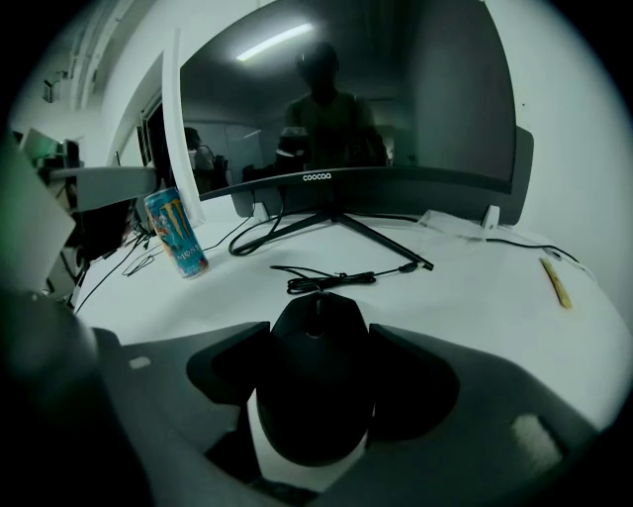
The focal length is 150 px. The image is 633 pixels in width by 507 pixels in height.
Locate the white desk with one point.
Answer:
(475, 307)

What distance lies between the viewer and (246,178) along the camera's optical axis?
0.24 meters

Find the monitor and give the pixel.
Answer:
[336,100]

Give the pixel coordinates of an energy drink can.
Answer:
[176,232]

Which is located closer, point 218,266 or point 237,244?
point 218,266

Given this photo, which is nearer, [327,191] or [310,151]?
[310,151]

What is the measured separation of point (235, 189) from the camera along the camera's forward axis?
26.1 centimetres

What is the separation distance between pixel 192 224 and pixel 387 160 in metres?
0.70

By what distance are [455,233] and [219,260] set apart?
46.2 cm

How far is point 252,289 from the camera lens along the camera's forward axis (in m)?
0.18

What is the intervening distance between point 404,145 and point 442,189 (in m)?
0.18

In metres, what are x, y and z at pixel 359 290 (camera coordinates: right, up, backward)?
(0.045, -0.045, -0.161)

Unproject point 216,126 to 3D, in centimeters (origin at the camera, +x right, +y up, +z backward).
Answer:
(-19.4, 23.4, -19.8)

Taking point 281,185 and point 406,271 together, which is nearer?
point 406,271

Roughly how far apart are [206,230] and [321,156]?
1.547 ft

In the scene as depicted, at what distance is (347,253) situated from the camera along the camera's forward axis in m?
0.22

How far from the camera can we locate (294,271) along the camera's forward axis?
0.20 meters

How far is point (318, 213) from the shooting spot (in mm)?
306

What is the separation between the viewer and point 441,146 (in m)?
0.14

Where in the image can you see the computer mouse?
[316,386]

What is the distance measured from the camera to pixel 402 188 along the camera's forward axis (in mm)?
277
